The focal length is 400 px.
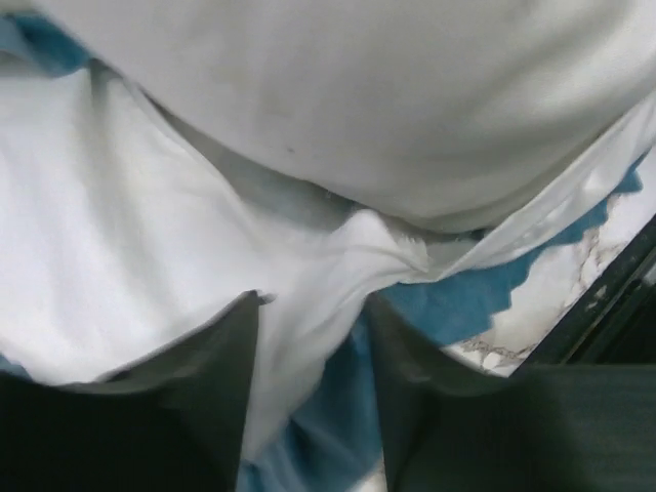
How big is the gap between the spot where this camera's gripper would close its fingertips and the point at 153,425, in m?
0.095

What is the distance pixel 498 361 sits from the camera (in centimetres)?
29.0

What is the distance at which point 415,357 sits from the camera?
8.7 centimetres

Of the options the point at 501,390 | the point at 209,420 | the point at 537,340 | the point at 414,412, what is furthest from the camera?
the point at 537,340

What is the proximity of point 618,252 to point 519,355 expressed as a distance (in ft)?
0.491

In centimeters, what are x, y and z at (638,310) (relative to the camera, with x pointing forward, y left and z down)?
(33.7, -26.0, 5.0)

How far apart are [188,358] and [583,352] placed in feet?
1.071

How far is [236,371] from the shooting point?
0.104 meters

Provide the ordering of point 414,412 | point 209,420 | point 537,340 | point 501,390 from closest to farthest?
point 501,390 < point 414,412 < point 209,420 < point 537,340

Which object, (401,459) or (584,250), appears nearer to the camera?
(401,459)

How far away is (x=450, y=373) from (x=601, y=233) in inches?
14.01

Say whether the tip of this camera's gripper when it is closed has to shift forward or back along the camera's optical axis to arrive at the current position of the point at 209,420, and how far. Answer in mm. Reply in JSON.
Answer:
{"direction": "back", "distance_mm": 68}

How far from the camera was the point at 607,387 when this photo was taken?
3.2 centimetres

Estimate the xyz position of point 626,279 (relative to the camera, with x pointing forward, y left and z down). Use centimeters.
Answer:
(34.4, -25.6, 2.5)

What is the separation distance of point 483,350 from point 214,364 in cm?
24.8

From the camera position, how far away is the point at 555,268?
1.081ft

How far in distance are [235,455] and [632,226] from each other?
0.407 m

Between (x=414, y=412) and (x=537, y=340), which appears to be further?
(x=537, y=340)

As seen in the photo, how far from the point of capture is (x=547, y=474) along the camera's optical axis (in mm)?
30

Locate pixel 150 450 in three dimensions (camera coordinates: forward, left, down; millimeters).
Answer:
(58, 26, 29)

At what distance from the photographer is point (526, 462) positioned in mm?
34

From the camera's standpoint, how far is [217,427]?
8.7cm

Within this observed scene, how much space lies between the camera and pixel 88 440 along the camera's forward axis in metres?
0.047

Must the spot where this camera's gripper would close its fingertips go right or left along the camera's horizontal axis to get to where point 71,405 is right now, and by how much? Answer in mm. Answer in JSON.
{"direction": "left", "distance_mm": 21}

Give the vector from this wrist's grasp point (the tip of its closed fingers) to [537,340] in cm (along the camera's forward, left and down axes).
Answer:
(15.5, -16.4, 5.0)

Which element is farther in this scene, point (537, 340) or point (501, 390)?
point (537, 340)
